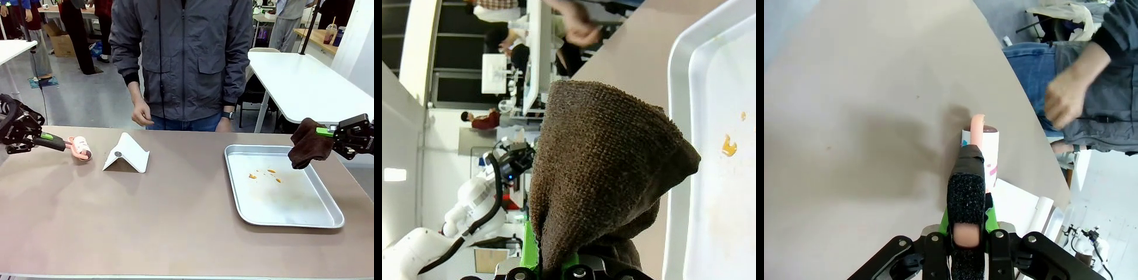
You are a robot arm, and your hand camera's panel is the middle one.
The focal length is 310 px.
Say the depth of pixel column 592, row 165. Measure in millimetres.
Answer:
Pixel column 592, row 165 is at a depth of 106mm.
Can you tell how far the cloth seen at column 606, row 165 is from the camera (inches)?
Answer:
The cloth seen at column 606, row 165 is at a depth of 4.1in.
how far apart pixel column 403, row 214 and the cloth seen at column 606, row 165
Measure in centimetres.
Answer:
distance from pixel column 403, row 214 to the cloth seen at column 606, row 165 is roughly 498.3cm
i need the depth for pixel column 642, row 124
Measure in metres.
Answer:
From where the picture was taken, pixel column 642, row 124 is about 0.107m away.
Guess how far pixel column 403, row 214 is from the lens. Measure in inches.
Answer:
The estimated depth of pixel column 403, row 214 from the camera is 167.4in.
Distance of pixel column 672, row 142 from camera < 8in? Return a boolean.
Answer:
True
